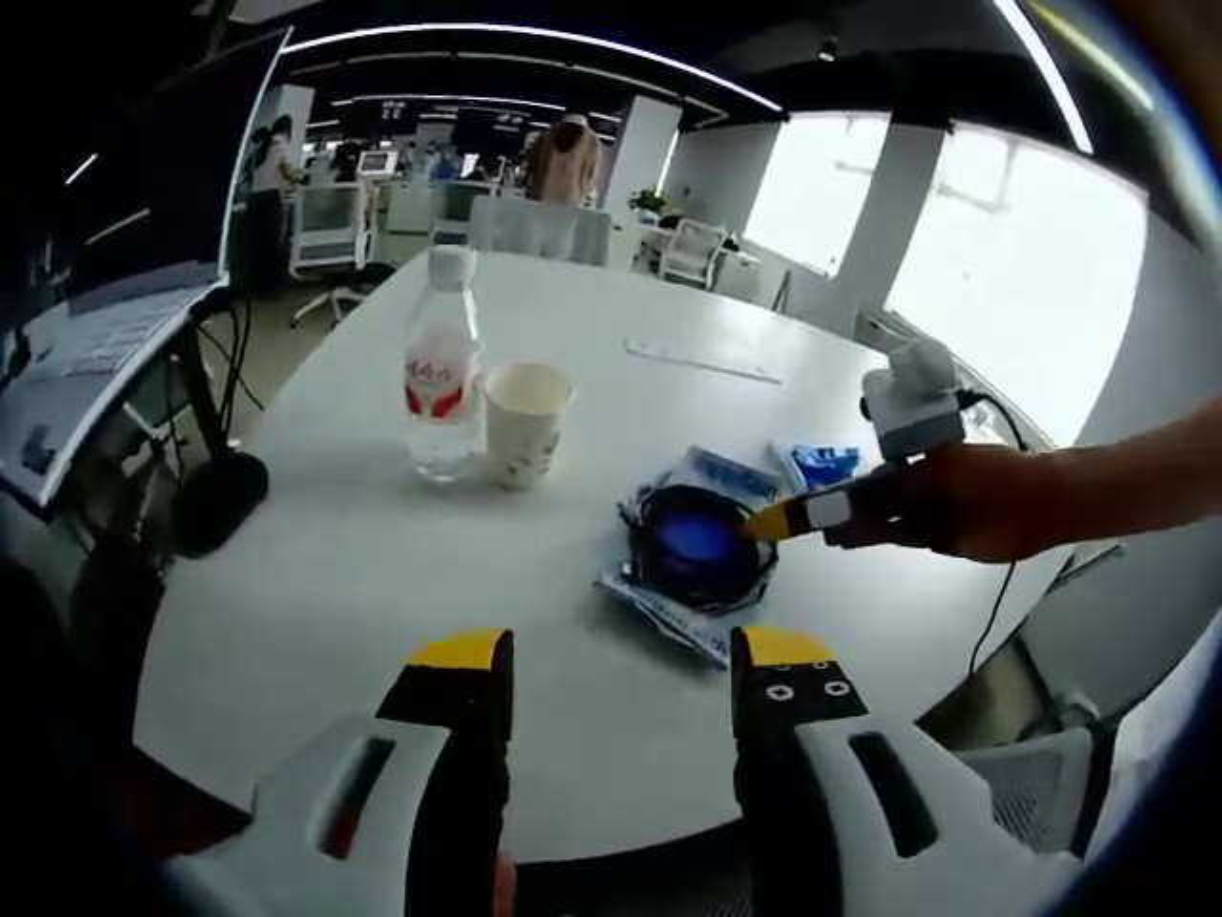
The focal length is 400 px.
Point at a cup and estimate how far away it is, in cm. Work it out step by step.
Pixel: (527, 396)
Opposite edges: (529, 363), (529, 486)
Size in pixels = 486 - 363 = 123 px
Physical size ≈ 9.7 cm
Depth = focal length × physical size / size in pixels = 400 × 9.7 / 123 = 31.5 cm
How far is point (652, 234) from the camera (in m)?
3.232
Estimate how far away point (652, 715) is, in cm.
19.4
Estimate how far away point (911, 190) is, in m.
1.930
